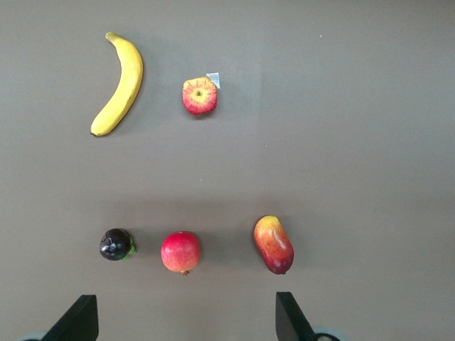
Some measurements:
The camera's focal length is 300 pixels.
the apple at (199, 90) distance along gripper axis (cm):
39.4
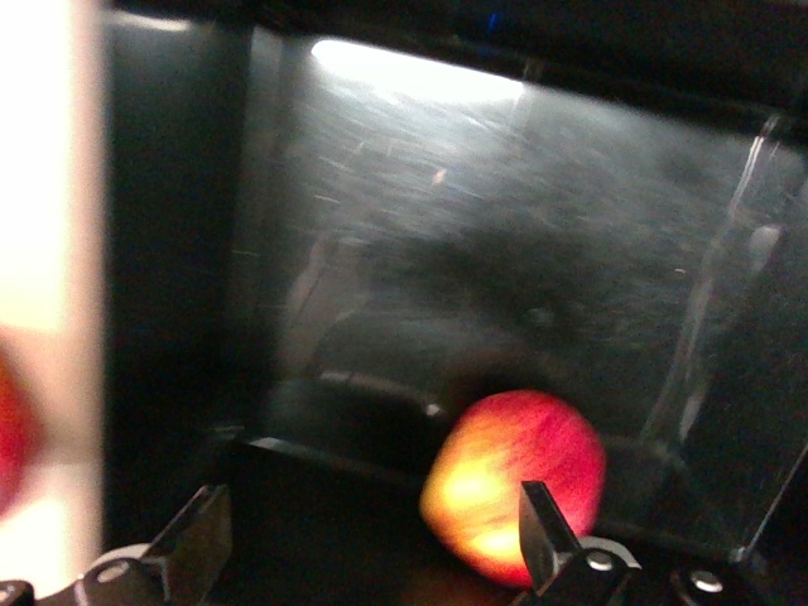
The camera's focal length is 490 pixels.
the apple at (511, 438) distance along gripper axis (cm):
6.2
